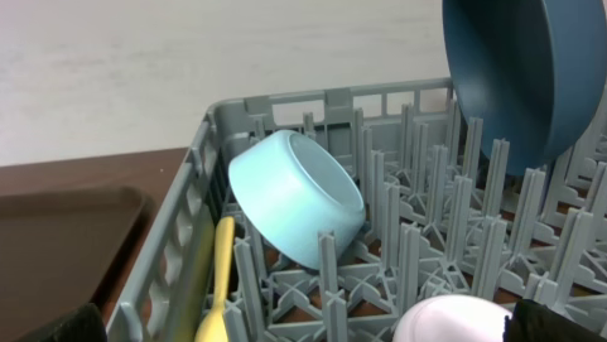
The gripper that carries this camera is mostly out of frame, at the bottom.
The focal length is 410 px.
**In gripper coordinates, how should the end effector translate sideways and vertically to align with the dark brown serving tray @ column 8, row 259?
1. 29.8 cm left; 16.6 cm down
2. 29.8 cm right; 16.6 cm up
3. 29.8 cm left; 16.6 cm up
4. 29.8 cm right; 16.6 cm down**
1.

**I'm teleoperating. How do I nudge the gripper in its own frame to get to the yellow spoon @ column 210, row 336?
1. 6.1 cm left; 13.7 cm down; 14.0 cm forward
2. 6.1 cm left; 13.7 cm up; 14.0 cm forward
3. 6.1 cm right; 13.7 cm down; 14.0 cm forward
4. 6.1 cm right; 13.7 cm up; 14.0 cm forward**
1.

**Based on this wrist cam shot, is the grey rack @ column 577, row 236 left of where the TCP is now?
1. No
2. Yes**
1.

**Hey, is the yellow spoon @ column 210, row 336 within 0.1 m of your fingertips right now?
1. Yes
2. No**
2.

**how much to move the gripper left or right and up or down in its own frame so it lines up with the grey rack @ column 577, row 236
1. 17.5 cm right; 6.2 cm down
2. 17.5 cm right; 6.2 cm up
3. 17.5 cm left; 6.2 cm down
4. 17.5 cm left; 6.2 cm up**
1.

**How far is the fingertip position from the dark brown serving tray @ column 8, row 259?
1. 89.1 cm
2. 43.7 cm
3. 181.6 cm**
2.

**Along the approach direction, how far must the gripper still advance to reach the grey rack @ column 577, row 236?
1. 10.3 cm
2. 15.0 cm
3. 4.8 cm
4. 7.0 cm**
2.

